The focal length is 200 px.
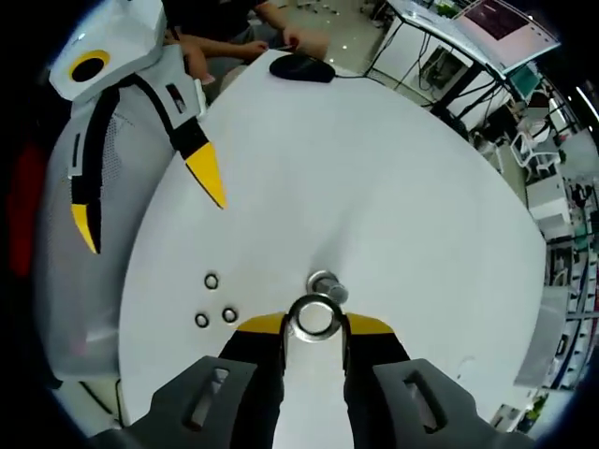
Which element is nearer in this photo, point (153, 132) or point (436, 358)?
point (153, 132)

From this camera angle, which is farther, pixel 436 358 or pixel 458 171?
pixel 458 171

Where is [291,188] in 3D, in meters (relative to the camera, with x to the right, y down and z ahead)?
(-0.018, -0.047, 0.232)

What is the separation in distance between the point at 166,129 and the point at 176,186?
0.139 meters

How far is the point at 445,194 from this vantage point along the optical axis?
267 millimetres

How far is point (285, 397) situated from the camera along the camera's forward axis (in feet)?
0.605

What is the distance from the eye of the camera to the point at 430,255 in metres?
0.243

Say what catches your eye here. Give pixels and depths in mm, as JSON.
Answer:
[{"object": "large washer", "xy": [314, 316], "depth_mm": 209}]

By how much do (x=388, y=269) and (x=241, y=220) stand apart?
18.9cm

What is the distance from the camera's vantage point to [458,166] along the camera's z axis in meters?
0.285

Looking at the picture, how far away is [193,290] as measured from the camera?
0.196 m

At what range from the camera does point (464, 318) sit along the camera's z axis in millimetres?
237

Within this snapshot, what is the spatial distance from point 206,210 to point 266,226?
0.252 feet

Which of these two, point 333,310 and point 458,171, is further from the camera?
point 458,171

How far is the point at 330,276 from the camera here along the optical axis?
21.7 cm

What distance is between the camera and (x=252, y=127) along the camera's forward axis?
0.240 metres

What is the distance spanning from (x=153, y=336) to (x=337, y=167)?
33.5 centimetres

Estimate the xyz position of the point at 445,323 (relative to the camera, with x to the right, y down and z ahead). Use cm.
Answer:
(21.7, 14.9, 23.0)
